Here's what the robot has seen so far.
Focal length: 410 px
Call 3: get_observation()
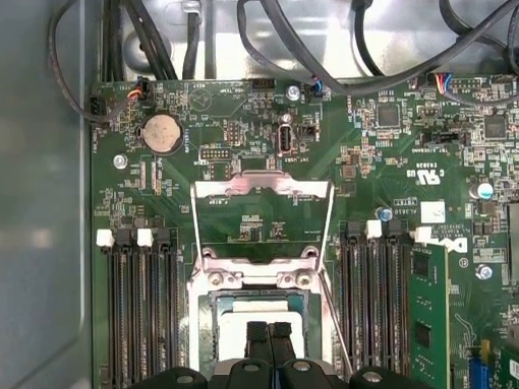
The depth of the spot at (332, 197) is 214mm.
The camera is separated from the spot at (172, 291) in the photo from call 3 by 214mm.
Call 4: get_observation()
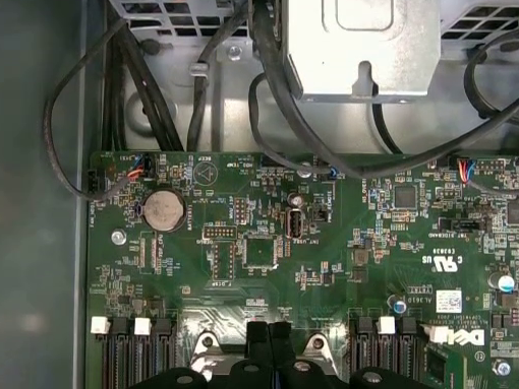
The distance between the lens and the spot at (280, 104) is 143mm.
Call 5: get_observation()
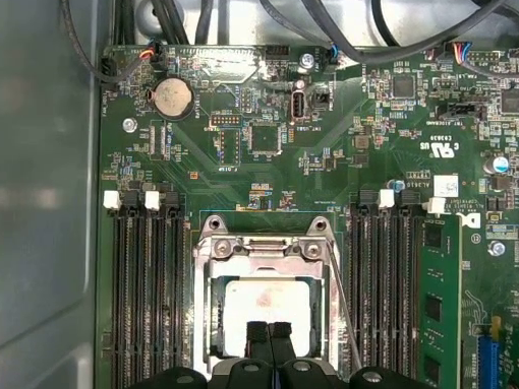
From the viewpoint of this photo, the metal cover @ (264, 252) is 208mm away.
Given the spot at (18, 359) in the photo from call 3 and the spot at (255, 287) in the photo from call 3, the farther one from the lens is the spot at (255, 287) in the photo from call 3.
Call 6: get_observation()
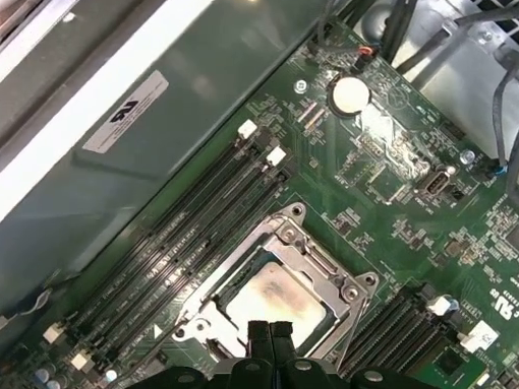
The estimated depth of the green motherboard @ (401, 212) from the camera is 227mm.
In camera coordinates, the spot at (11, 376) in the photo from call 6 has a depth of 222mm.
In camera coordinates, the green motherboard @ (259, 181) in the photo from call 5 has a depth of 214mm.
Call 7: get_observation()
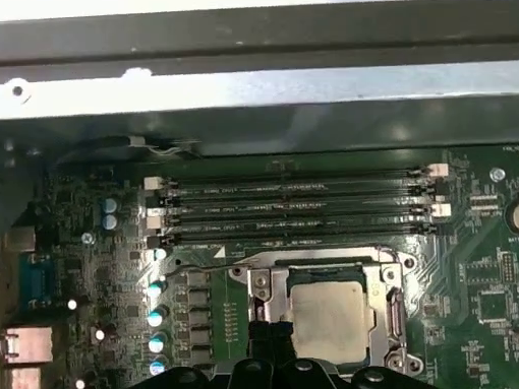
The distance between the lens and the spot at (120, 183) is 222mm.
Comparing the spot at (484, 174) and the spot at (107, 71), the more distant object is the spot at (484, 174).
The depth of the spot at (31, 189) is 176mm.
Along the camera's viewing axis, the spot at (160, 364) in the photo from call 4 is 201mm out.
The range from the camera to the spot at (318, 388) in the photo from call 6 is 97mm.
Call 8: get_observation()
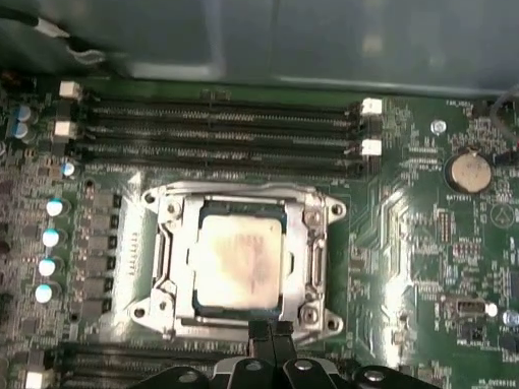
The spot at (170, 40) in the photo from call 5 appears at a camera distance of 223mm.
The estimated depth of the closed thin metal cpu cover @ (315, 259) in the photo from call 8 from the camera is 195mm.
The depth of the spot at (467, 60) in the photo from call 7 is 76mm.
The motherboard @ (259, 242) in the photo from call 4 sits 207mm from the camera.
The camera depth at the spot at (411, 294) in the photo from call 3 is 210mm.
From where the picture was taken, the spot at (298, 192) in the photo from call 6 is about 226mm away.
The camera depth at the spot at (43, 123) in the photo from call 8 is 205mm.
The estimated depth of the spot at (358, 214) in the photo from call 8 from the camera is 205mm.
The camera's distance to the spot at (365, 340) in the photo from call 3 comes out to 217mm.
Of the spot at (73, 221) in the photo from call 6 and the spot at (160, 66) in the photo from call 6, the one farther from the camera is the spot at (73, 221) in the photo from call 6.
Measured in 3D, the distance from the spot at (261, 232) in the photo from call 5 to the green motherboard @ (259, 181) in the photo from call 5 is 27mm.
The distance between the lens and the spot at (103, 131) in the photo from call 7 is 158mm.
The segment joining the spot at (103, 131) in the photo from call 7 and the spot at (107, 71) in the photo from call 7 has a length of 90mm.
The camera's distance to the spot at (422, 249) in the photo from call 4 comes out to 208mm.
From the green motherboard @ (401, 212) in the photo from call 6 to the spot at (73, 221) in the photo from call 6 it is 167mm.
